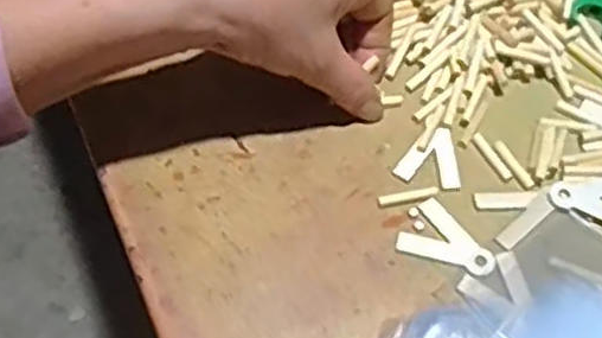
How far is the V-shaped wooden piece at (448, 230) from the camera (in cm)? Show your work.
Edge pixels: (397, 235), (495, 266)
Actual span ≈ 4.8 cm
Span in pixels = √((495 − 397)² + (266 − 235)²) = 103 px
Focal length ≈ 820 px
Distance = focal length × actual span ÷ span in pixels = 820 × 4.8 ÷ 103 = 38.2 cm
